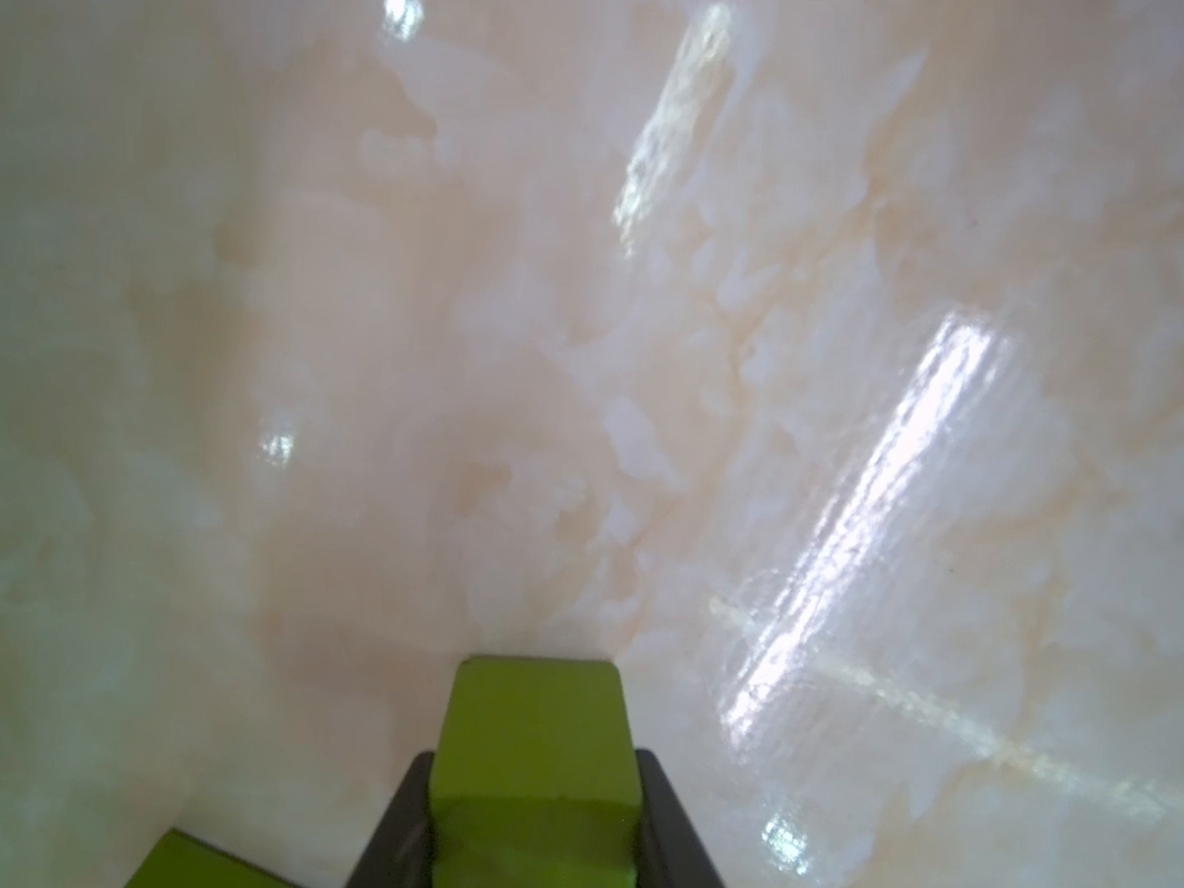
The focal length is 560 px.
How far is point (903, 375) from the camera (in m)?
0.09
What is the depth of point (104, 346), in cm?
9.4
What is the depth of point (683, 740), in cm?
10.6
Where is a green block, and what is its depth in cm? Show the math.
Pixel: (533, 771)
Opposite edges: (431, 813), (639, 813)
Size in pixels = 639 - 431 = 208 px
Actual size: about 2.8 cm
Distance from the camera = focal length * actual size / size in pixels = 560 * 2.8 / 208 = 7.5 cm
